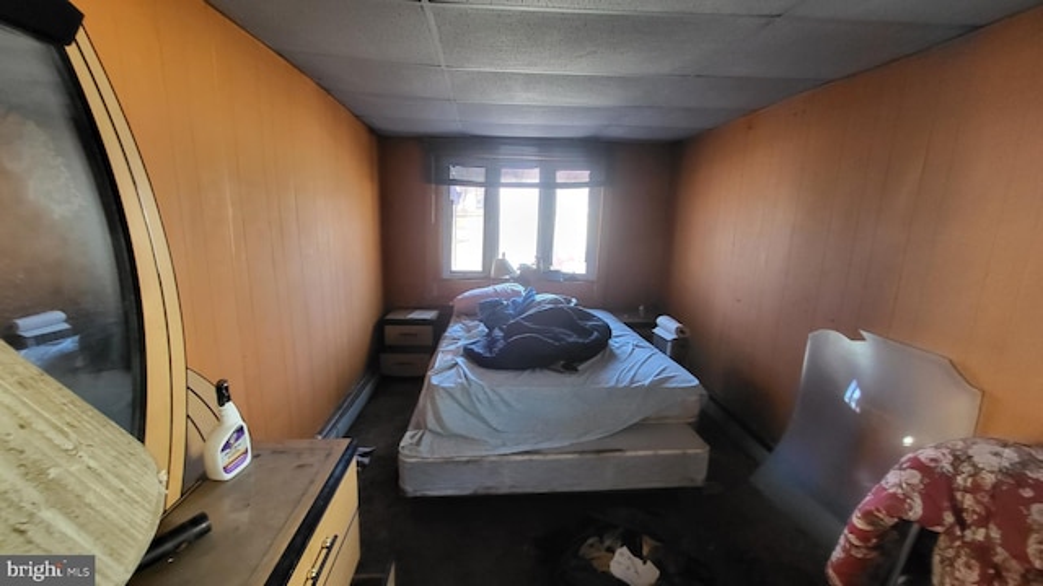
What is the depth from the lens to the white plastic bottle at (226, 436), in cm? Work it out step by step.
Opposite edges: (226, 379), (216, 481)
True size across the line of sight ~ 25.9 cm
Size in pixels = sqrt((226 - 216)**2 + (481 - 379)**2) = 102 px
Focal length ~ 420 px
Depth = focal length * true size / size in pixels = 420 * 25.9 / 102 = 106.6 cm
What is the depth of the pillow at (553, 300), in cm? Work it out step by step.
Opposite edges: (534, 300), (577, 299)
True size across the line of sight ~ 31.2 cm
Size in pixels = sqrt((577 - 534)**2 + (300 - 299)**2) = 43 px
Depth = focal length * true size / size in pixels = 420 * 31.2 / 43 = 304.7 cm
